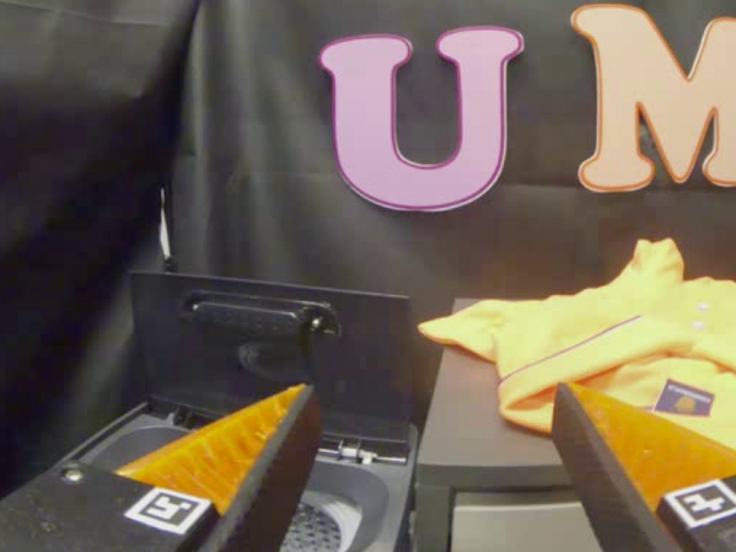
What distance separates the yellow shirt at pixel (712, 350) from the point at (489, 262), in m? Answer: approximately 0.498 m
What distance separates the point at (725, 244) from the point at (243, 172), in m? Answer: approximately 0.782 m
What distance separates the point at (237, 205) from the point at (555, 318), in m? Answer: approximately 0.601 m
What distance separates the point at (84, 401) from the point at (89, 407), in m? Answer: approximately 0.012 m
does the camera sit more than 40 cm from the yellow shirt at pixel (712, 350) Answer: no
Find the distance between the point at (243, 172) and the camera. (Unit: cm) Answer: approximately 74.5 cm
